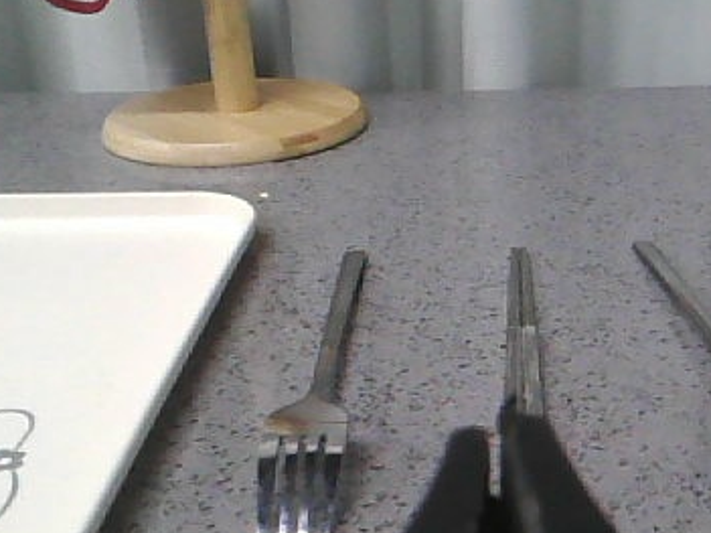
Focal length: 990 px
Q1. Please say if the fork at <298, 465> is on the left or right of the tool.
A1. left

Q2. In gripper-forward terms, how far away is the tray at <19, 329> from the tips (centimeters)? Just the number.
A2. 22

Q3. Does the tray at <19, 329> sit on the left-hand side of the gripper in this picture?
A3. Yes

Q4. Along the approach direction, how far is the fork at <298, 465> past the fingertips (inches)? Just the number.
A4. 5

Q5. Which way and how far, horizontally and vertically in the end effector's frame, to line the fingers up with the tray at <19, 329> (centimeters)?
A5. left 17, then down 9

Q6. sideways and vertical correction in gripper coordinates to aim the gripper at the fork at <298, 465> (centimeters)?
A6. left 5, then down 8

